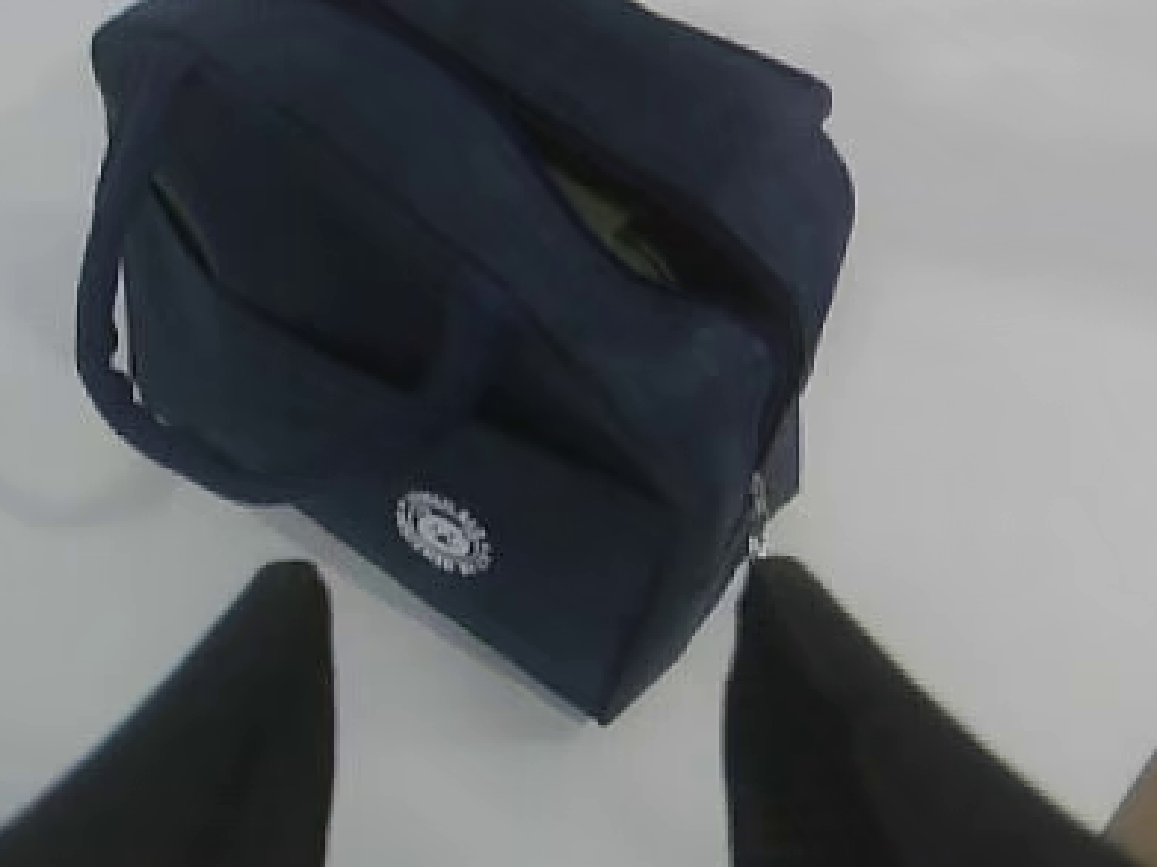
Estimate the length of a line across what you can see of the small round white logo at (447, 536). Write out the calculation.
Real size ≈ 3.4 cm
Endpoints: (401, 498), (487, 570)
Size in the image = √((487 - 401)² + (570 - 498)²) = 112 px
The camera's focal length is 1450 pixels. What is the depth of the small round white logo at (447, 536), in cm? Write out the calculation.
Distance = focal length × real size / size in the image = 1450 × 3.4 / 112 = 44.0 cm
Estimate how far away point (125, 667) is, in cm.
47.0
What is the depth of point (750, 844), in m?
0.109
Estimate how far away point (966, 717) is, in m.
0.473
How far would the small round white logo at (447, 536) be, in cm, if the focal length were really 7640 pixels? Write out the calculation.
Distance = focal length × real size / size in the image = 7640 × 3.4 / 112 = 231.9 cm
